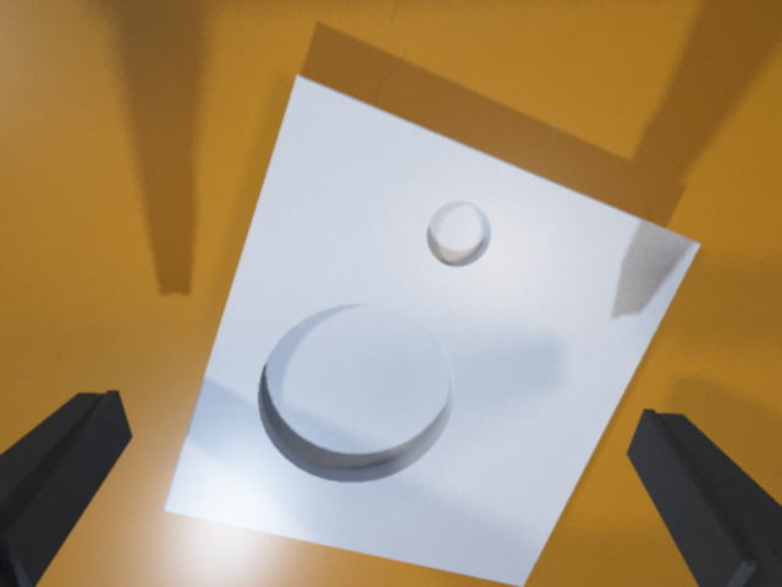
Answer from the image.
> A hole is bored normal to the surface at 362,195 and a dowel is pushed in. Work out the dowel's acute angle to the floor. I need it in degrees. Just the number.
90
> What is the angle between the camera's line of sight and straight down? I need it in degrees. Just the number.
17
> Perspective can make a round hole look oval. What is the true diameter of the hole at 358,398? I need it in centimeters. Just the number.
5
